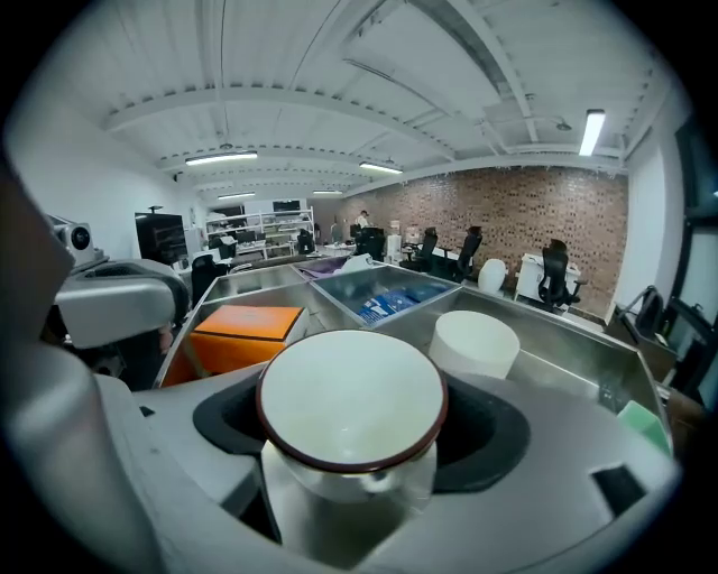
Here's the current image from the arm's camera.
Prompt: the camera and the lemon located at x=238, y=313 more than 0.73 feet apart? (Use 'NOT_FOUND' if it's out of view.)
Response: NOT_FOUND

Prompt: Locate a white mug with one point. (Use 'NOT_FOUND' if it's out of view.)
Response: x=473, y=342

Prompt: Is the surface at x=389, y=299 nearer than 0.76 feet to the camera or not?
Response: no

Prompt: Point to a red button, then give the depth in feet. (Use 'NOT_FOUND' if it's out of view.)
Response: NOT_FOUND

